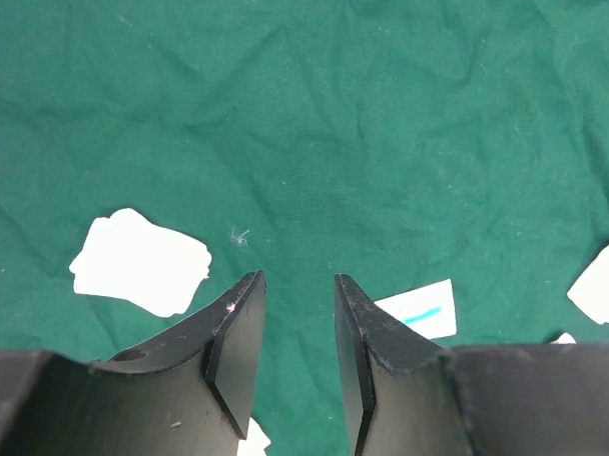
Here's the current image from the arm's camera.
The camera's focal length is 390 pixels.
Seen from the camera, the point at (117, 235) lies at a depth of 24.3 cm.
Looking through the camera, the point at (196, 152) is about 24.0 cm away.
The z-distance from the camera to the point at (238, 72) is 23.4 cm.
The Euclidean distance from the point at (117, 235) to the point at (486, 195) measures 25.5 cm.
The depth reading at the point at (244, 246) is 26.1 cm.
